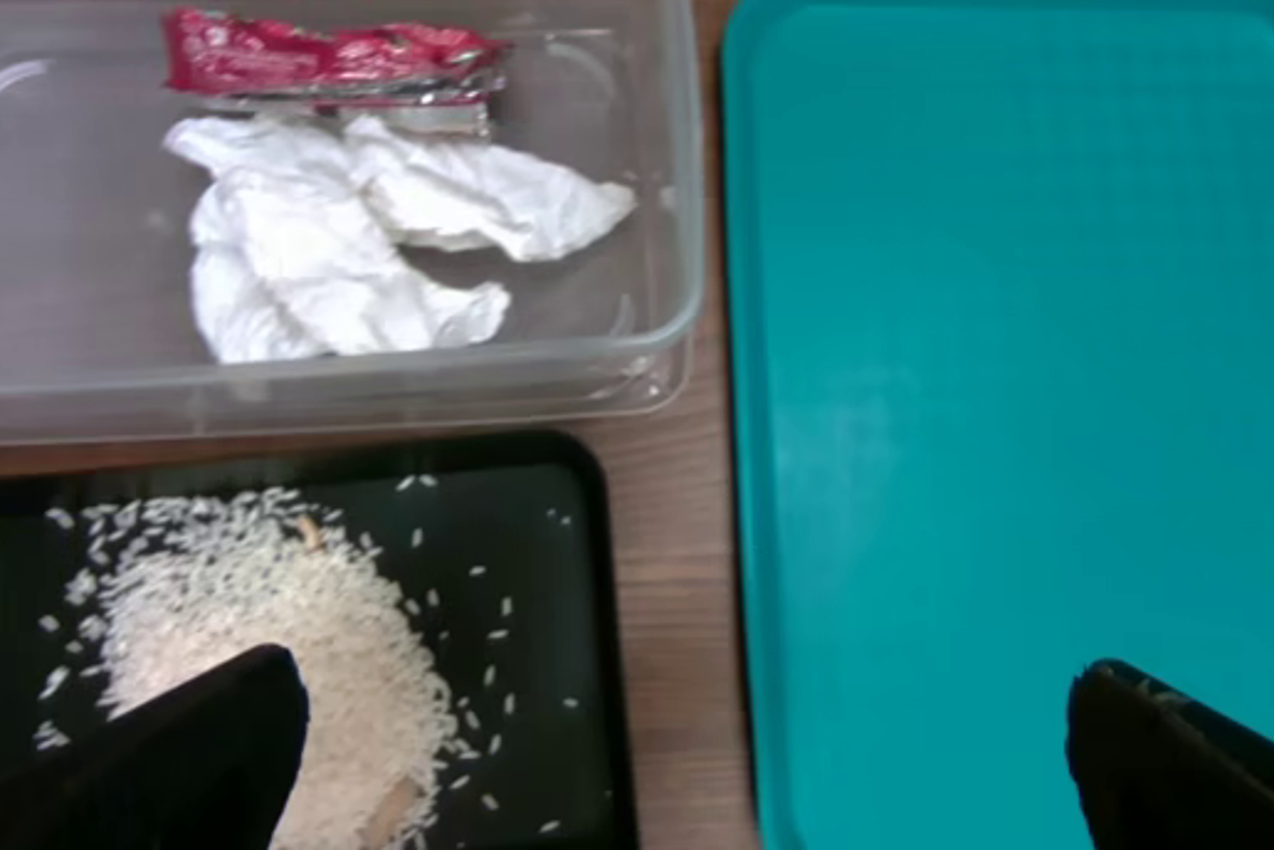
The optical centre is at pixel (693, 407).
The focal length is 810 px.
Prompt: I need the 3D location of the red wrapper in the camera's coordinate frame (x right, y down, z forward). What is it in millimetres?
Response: (-174, -133, 303)

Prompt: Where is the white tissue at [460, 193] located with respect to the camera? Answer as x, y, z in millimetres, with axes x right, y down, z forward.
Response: (-87, -81, 304)

